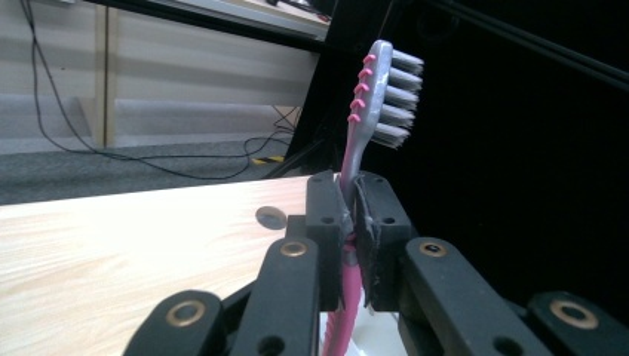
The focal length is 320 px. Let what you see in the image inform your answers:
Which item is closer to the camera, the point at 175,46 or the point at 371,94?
the point at 371,94

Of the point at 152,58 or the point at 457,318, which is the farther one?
the point at 152,58

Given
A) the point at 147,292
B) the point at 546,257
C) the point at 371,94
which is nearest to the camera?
the point at 371,94

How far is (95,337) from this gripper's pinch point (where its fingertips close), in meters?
0.29

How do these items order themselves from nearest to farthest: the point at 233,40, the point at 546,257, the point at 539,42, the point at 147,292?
the point at 147,292
the point at 539,42
the point at 546,257
the point at 233,40

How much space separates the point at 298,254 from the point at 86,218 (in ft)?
1.29

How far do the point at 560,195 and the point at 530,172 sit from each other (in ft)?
0.35

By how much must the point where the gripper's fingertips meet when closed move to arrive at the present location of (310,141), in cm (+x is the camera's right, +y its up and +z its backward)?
(-3.0, 19.7, -156.2)

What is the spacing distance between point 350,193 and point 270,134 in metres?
2.13

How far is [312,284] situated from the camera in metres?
0.06

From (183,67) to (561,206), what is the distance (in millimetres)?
1556

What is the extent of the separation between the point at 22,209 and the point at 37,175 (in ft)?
3.72

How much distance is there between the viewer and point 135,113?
1712mm

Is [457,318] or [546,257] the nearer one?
[457,318]

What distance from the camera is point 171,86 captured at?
146.2 centimetres

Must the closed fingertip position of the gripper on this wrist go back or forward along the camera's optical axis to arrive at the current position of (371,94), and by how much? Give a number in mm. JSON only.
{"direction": "back", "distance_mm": 17}

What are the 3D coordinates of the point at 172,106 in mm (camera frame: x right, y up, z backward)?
(-841, 428, -1901)

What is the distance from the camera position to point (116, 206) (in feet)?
1.30

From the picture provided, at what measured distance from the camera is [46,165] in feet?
4.14

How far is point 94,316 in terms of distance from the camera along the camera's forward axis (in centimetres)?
29.1

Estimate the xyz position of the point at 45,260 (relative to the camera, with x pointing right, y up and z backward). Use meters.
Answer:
(-0.266, -0.081, -0.315)

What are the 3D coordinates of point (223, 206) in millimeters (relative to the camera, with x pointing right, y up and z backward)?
(-132, -41, -464)

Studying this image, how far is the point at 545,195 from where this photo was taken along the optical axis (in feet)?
3.46

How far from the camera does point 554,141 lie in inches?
40.21

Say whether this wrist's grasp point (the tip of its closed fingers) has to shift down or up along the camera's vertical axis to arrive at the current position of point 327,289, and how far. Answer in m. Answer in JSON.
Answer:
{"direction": "down", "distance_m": 0.021}

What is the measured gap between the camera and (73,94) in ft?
4.06

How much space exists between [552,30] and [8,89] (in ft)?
5.90
